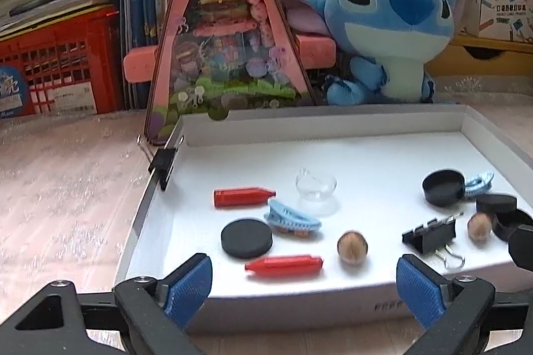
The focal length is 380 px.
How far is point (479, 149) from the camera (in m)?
0.360
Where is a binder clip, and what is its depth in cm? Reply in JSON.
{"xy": [429, 234], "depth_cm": 22.8}
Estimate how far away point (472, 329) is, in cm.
7.0
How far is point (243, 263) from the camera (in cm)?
22.6
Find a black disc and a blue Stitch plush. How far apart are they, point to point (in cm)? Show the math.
Black disc: pixel (247, 237), depth ≈ 23.8 cm
Blue Stitch plush: pixel (384, 17), depth ≈ 34.7 cm
Difference in the image plane ≈ 22.5 cm
Depth difference = 34.7 − 23.8 = 10.9 cm
Total distance = √(difference in the image plane² + depth difference²) = √(22.5² + 10.9²) = 25.0 cm
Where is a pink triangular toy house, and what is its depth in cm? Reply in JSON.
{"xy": [223, 17], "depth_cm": 34.4}
